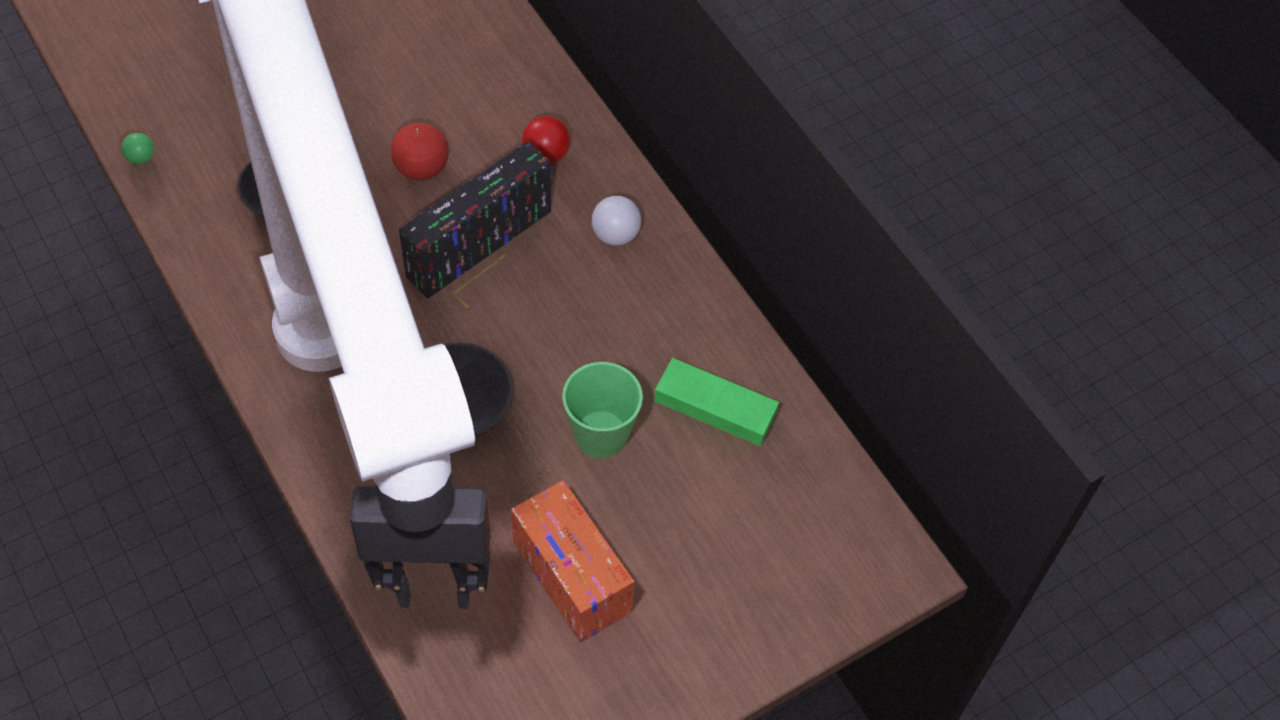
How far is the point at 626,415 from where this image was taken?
5.868 feet

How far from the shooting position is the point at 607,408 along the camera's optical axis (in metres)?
1.81

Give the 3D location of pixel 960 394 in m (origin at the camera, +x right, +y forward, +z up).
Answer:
(0.342, 1.779, -0.037)

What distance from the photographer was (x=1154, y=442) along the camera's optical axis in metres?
2.77

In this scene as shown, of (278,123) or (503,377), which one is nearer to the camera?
(278,123)

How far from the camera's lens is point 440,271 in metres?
1.86

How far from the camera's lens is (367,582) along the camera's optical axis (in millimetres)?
1702

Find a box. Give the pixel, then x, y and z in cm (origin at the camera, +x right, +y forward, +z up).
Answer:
[572,561], at (-6.6, 163.7, -19.8)

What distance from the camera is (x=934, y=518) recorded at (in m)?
1.98

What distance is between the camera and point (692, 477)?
5.834 ft

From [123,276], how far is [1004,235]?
154.5 centimetres

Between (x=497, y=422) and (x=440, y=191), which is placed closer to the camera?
(x=497, y=422)

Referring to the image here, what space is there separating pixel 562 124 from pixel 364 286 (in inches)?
33.01

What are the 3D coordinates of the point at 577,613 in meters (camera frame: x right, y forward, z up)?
(-0.061, 1.624, -0.247)

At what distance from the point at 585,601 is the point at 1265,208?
191.9 cm

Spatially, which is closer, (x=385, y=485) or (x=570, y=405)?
(x=385, y=485)

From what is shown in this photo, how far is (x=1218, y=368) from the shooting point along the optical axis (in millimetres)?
2850

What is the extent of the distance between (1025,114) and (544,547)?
5.942 ft
